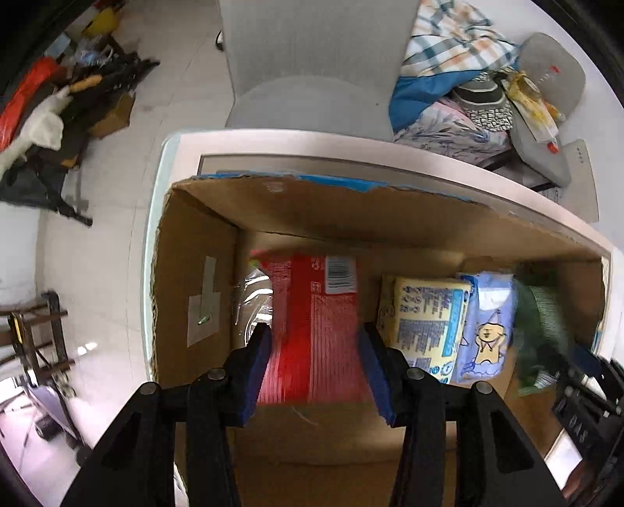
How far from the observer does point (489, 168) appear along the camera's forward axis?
0.727 m

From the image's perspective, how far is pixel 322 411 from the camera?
0.595ft

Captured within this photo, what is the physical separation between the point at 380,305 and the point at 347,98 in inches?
19.53

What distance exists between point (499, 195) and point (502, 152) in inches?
28.70

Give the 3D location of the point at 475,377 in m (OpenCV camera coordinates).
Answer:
(0.139, 0.097, 0.155)

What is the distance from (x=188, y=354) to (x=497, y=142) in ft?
3.114

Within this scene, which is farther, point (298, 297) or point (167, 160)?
point (167, 160)

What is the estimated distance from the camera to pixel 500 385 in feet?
0.614

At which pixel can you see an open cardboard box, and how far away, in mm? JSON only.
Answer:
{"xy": [195, 293], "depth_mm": 117}

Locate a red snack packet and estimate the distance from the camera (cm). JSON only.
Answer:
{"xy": [312, 332], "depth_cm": 14.0}

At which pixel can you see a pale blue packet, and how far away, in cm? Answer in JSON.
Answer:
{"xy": [488, 328], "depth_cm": 15.8}

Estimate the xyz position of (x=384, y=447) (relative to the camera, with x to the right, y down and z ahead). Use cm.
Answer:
(7.2, 18.6, 18.4)

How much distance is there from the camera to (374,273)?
180 mm

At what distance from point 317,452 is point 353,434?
0.041 m

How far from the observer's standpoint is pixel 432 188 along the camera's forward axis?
0.613 feet

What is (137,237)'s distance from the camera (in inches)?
33.39

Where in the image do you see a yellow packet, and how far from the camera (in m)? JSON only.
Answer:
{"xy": [425, 320], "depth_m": 0.141}

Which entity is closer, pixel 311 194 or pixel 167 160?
pixel 311 194

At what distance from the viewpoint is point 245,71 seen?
39.0 centimetres

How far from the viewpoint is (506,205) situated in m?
0.189

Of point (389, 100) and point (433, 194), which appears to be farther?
point (389, 100)

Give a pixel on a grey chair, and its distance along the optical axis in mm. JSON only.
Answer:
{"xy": [312, 78], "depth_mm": 428}
